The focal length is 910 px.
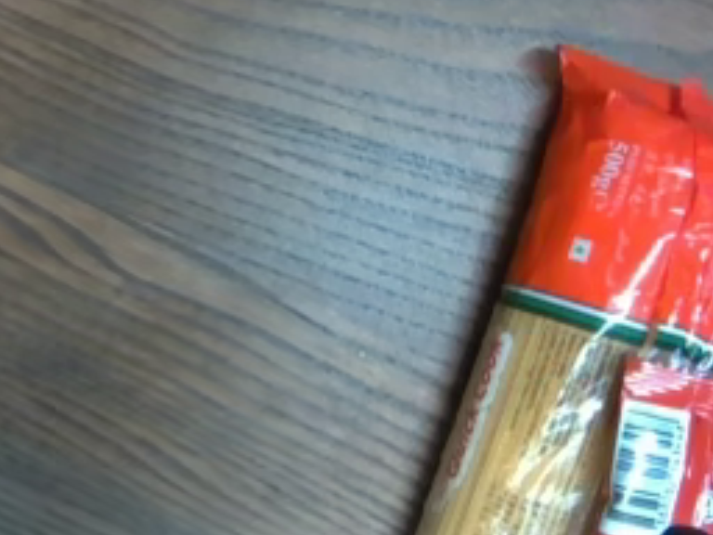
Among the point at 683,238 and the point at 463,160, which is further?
the point at 463,160

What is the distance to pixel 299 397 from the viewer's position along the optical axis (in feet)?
0.843

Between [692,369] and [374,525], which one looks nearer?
[692,369]

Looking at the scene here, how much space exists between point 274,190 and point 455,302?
0.195 ft

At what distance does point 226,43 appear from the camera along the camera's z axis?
0.247m

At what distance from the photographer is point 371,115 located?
10.12 inches

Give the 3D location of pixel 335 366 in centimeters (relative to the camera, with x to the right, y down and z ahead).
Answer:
(-0.7, 2.8, 25.9)

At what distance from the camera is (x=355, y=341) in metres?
0.259

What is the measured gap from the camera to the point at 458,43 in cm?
26.1

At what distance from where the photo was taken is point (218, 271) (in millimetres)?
250

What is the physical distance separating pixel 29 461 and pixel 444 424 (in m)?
0.117

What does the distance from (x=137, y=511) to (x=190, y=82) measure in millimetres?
121

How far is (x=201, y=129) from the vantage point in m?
0.247

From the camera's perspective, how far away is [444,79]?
0.261 m

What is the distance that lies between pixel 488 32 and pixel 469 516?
0.130 meters

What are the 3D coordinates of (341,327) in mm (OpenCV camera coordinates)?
(-5, 17, 258)

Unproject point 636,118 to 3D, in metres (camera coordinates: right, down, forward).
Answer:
(0.067, -0.037, 0.243)

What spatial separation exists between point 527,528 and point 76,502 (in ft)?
0.390

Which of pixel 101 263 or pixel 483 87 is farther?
pixel 483 87

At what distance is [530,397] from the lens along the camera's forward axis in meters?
0.240

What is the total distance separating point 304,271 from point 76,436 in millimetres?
79
